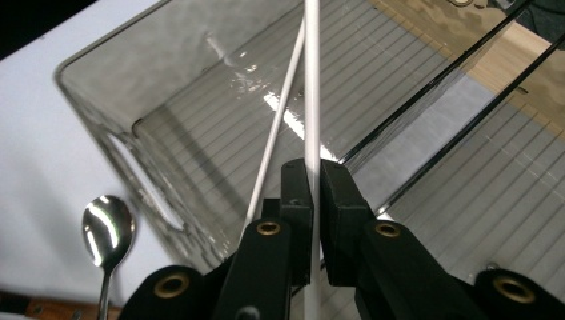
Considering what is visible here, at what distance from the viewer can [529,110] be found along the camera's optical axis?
0.218m

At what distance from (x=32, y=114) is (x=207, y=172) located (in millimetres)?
174

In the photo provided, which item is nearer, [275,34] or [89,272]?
[89,272]

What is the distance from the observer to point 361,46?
0.247 meters

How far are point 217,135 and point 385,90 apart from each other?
0.139m

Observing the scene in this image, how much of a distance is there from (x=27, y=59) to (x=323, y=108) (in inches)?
11.24

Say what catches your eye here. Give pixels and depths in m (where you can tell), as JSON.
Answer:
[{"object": "metal spoon", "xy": [105, 223], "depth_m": 0.202}, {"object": "white chopstick", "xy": [311, 80]}]

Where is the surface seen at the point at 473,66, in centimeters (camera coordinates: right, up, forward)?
(15.1, 7.4, 22.7)

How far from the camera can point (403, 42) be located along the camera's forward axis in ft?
0.808

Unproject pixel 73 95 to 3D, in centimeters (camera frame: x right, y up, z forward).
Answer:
(-12.2, 3.8, 16.9)

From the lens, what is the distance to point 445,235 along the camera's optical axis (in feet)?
0.633

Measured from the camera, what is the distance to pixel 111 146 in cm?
16.2

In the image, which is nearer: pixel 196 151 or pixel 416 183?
pixel 416 183

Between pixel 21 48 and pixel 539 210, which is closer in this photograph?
pixel 539 210

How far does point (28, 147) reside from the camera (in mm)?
244

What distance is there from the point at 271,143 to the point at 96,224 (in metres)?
0.136

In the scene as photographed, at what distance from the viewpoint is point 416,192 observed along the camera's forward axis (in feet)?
0.669

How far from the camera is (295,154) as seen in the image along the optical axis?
0.221m
